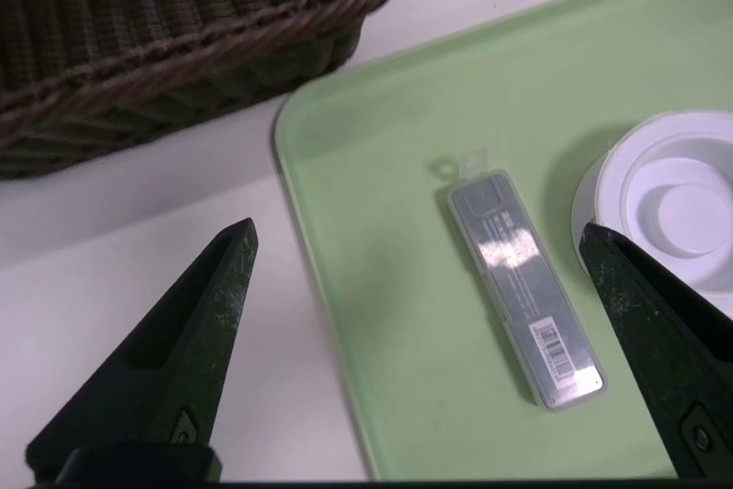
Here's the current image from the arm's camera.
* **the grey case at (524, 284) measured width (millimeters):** 34
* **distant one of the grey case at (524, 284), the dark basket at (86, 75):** grey case
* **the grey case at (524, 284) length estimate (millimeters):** 124
